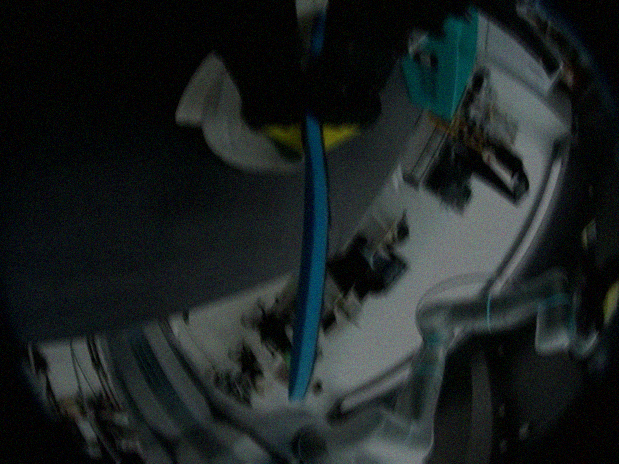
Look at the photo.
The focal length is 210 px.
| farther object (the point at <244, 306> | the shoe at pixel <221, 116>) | The point at <244, 306>. |
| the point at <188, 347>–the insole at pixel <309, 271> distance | 2.8 m. |
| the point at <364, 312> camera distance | 3.2 m. |
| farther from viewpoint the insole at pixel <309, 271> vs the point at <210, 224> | The point at <210, 224>. |
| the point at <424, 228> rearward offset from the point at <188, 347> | 0.7 m. |
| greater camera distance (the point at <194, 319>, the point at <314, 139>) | The point at <194, 319>. |
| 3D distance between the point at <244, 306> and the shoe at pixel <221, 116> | 2.6 m. |
